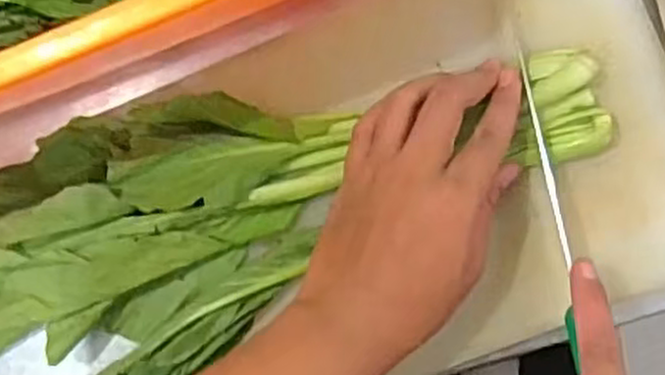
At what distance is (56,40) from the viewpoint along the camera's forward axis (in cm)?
34.1

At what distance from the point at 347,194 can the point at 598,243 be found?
0.15m

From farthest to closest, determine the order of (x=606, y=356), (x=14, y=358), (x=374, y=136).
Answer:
(x=14, y=358), (x=374, y=136), (x=606, y=356)

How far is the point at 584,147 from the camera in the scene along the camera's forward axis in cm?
43.9

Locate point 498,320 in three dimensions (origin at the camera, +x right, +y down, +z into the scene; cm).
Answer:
(10.0, 8.0, 45.6)

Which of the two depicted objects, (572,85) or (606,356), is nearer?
(606,356)

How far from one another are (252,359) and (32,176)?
8.25 inches

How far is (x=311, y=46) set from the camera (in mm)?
481

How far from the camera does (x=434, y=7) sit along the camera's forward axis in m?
0.47

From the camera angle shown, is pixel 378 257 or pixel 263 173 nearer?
pixel 378 257

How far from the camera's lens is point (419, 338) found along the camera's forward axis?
408 mm

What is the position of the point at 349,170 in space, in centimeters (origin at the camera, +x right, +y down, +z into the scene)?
(1.0, -1.0, 44.3)

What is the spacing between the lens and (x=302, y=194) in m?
0.46

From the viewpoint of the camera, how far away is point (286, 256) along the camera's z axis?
0.46 metres

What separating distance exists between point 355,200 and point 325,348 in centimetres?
8.7

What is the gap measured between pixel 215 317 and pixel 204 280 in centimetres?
3.5

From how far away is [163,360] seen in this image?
18.24 inches

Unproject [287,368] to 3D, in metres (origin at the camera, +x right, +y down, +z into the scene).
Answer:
(-0.022, 0.088, 0.373)

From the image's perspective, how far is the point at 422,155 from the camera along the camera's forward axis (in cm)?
40.9

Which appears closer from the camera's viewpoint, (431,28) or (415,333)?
(415,333)

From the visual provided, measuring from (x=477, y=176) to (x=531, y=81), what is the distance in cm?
7.4

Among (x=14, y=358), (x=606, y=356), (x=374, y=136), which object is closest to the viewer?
(x=606, y=356)

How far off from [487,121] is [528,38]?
0.07 meters
